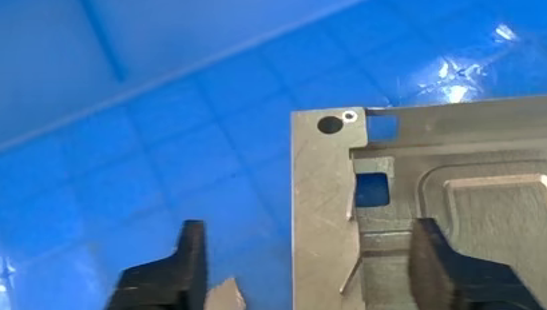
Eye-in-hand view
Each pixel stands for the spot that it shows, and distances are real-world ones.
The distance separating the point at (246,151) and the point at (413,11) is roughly 16.9 cm.
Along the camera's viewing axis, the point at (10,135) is 40.4 cm out.
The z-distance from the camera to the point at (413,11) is 43.2 cm.
